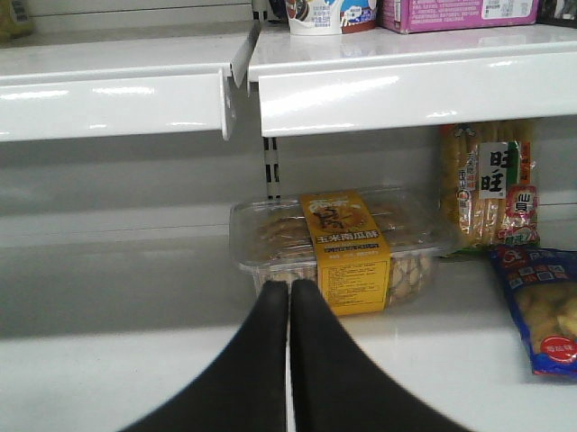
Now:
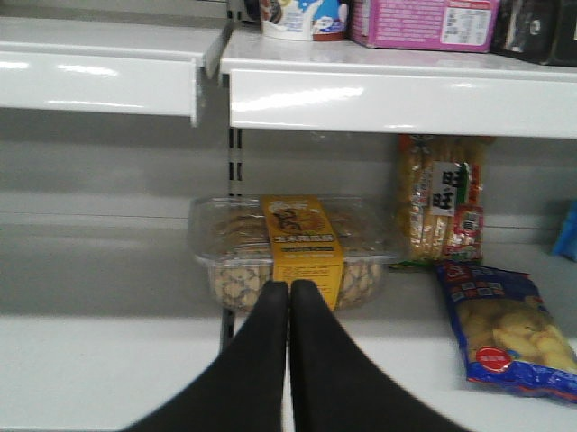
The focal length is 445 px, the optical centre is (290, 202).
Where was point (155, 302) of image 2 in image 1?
[205, 311]
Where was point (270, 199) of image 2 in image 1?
[309, 198]
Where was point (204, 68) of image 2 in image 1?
[231, 78]
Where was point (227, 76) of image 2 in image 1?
[256, 83]
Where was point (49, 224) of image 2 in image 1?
[97, 241]
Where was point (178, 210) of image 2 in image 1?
[219, 216]
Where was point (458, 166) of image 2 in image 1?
[506, 144]
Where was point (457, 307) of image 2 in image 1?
[516, 295]
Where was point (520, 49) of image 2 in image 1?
[572, 16]
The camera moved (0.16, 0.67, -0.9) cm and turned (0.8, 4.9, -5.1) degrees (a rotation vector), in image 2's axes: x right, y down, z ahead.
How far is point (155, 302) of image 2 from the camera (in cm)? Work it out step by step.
Same point in image 1: (205, 311)
Lens distortion: small
Corrected for the turn = (205, 311) rotated by (-0.8, -4.9, 5.1) degrees = (155, 310)
Shift in y = 310 - 302 = 8 px, too small to triangulate
Depth by eye ≈ 51.0 cm
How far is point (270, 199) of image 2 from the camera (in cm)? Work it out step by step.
Same point in image 1: (309, 198)
Lens distortion: small
Corrected for the turn = (309, 198) rotated by (-0.8, -4.9, 5.1) degrees = (271, 204)
Shift in y = 204 - 199 = 5 px, too small to triangulate
Depth by eye ≈ 56.0 cm
